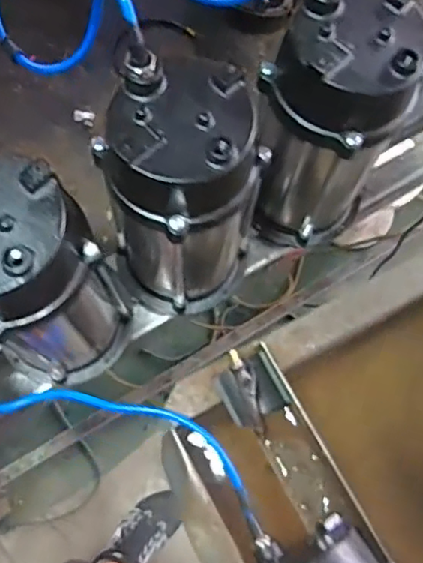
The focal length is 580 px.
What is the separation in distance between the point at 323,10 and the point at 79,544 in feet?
3.900

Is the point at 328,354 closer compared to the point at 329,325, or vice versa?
the point at 329,325

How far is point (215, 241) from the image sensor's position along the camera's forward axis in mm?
555

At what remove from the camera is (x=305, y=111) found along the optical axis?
0.483 m

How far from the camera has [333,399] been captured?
0.824 metres

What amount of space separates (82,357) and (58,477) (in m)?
0.808

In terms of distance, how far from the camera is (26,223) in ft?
1.294

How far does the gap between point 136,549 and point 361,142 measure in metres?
1.010

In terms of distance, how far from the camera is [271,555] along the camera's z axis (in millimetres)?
528

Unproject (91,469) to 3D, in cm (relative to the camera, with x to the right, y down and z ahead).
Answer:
(-27.2, 42.9, 129.9)

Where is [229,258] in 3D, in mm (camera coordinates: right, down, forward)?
(18, -24, 611)

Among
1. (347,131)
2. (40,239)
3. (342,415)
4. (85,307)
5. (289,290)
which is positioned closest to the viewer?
(40,239)

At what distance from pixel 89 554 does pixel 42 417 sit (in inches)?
12.62

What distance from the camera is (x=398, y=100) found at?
0.481m

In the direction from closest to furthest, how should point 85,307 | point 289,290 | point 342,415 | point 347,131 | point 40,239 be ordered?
1. point 40,239
2. point 347,131
3. point 85,307
4. point 342,415
5. point 289,290

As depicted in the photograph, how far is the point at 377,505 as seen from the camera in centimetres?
77.6

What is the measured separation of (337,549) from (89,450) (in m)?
0.932

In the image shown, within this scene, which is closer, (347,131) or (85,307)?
(347,131)

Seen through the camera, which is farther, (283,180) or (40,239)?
(283,180)

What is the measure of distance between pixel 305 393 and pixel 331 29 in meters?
0.525

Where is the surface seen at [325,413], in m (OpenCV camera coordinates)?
(0.163, 0.189, 0.826)

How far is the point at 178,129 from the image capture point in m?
0.426

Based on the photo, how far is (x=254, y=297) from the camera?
4.826 feet
